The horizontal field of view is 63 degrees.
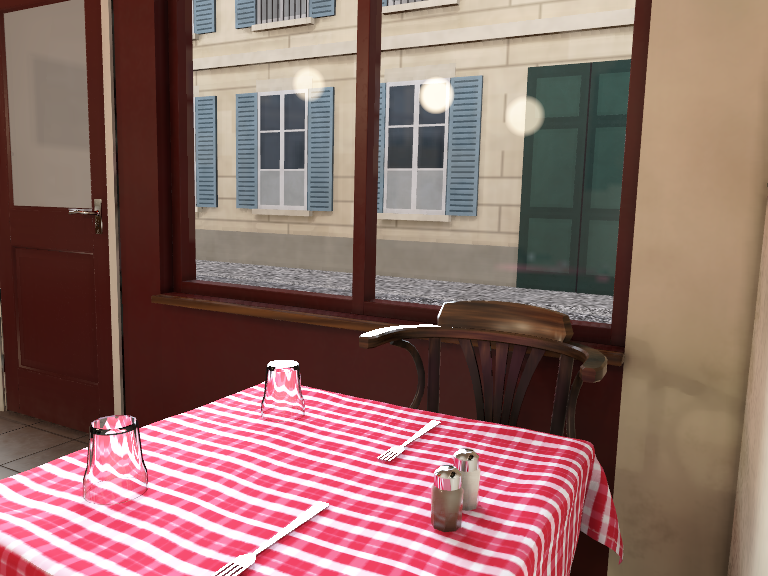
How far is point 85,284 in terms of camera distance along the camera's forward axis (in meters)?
2.795

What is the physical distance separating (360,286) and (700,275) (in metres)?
1.069

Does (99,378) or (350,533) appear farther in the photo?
(99,378)

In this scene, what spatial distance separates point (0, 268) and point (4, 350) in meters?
0.413

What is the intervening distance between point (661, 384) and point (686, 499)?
1.048ft

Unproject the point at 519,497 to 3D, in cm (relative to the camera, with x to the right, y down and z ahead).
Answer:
(17.5, 27.1, 81.2)

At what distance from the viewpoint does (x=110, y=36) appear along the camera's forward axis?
253.7 cm

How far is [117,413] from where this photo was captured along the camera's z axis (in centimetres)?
275.4

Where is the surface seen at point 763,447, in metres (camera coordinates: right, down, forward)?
(0.630, 0.265, 1.041)

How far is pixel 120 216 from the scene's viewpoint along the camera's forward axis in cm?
264.1

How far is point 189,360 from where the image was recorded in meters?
2.538

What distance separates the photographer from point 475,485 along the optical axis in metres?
0.779

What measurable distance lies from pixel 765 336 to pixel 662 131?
2.156 feet

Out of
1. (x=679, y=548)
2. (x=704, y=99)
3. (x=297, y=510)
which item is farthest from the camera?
(x=679, y=548)

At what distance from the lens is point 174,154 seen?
8.367 ft

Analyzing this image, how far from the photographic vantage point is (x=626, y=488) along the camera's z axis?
69.84 inches

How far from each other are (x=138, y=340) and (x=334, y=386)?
990 millimetres

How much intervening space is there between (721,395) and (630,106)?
810 mm

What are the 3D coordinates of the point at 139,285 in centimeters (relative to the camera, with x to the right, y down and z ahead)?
(-102.5, -1.0, 263.1)

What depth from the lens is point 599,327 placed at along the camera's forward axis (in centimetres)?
183.2

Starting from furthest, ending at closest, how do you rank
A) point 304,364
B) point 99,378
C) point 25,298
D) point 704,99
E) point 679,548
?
point 25,298
point 99,378
point 304,364
point 679,548
point 704,99

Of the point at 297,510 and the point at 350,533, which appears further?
the point at 297,510

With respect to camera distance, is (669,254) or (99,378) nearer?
(669,254)
